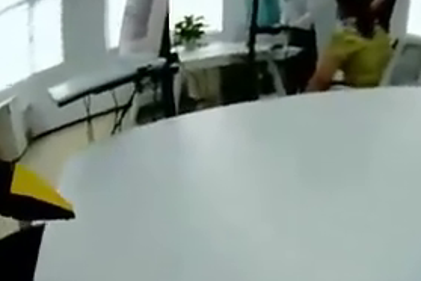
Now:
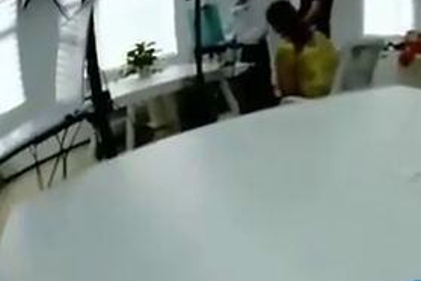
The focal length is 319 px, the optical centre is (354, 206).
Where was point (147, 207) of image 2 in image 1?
[237, 157]
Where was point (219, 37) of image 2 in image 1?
[275, 18]
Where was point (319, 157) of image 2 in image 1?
[394, 136]
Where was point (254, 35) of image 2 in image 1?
[306, 21]
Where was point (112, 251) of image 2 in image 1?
[207, 190]
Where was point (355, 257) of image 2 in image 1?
out of view
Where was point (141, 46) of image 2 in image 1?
[189, 19]
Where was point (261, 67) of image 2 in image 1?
[309, 53]
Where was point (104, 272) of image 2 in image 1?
[202, 206]
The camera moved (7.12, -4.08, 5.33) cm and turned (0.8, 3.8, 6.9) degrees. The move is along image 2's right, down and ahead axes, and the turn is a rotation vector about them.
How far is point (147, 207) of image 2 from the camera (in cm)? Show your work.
Match in image 1: (237, 157)
Lens distortion: too large to triangulate
Depth ≈ 34.2 cm
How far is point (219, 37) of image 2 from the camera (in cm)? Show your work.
Match in image 1: (275, 18)
Lens distortion: too large to triangulate
Depth ≈ 135.2 cm
